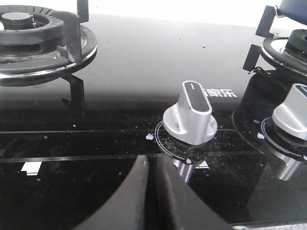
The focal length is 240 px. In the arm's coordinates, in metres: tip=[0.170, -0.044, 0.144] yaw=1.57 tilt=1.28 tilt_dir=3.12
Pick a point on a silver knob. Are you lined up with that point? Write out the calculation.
Silver knob: pixel (190, 115)
Where the gripper would land, going straight down: (145, 213)
Error right in the image ≈ 0.027 m
Error up in the image ≈ 0.054 m
Image right, in the arm's axes = (cos(yaw), sin(yaw)) = (cos(1.57), sin(1.57)) = (0.001, 1.000)
Image up, in the arm's axes = (-sin(yaw), cos(yaw)) = (-1.000, 0.001)
Move = error right * image right + error up * image up = 0.027 * (0.001, 1.000) + 0.054 * (-1.000, 0.001) = (-0.054, 0.027) m
Target = tip + move = (0.170, -0.044) + (-0.054, 0.027) = (0.116, -0.017) m
Length of the move = sqrt((-0.054)^2 + 0.027^2) = 0.060 m
Lined up (within 0.02 m)? 0.060 >= 0.02, so no
